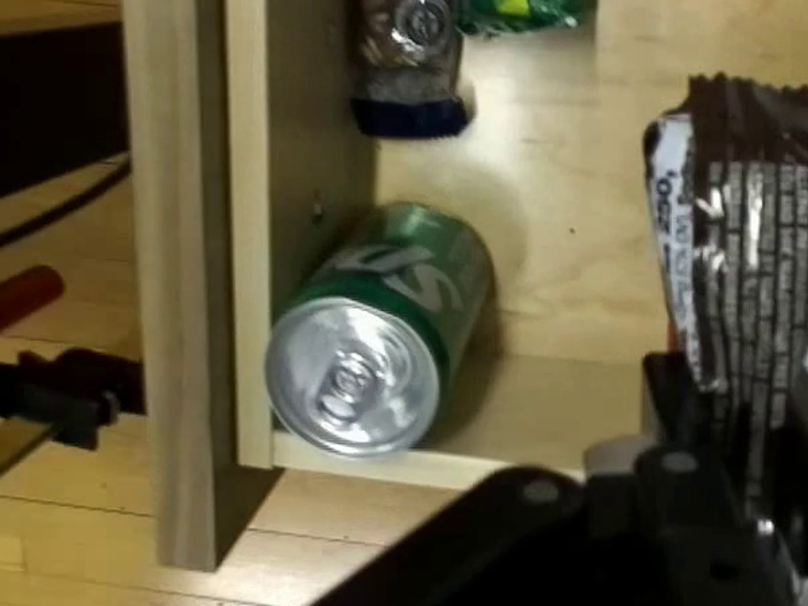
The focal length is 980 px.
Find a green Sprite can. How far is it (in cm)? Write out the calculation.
Position in the image: (372, 327)
Edges: (299, 294), (458, 364)
Size in pixels = sqrt((458 - 299)^2 + (364 - 294)^2) = 174 px
Physical size: about 5.2 cm
Depth = focal length * physical size / size in pixels = 980 * 5.2 / 174 = 29.3 cm
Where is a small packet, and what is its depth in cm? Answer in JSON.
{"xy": [408, 105], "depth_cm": 35.3}
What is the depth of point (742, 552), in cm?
9.9
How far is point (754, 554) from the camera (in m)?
0.10
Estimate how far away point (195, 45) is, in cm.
26.3
